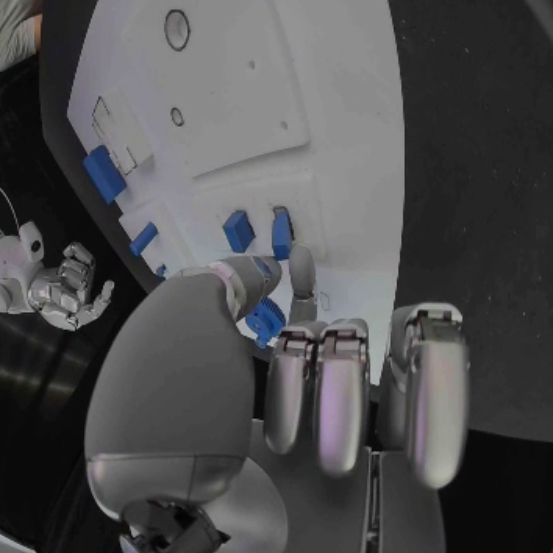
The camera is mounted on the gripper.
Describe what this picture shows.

A grey robotic hand reaches over a white surface holding several blue pieces, with another robot hand off to the left against a dark background.

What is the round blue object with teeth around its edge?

It is a blue gear.

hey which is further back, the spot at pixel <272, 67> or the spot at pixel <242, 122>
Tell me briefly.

The spot at pixel <242, 122> sits farther back.

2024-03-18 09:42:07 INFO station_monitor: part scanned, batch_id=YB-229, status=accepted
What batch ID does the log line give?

YB-229

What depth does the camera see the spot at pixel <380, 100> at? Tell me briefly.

It's about 3.2 inches away.

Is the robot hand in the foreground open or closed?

The hand is partly closed, with its fingers curled and its thumb and one finger reaching toward a blue piece.

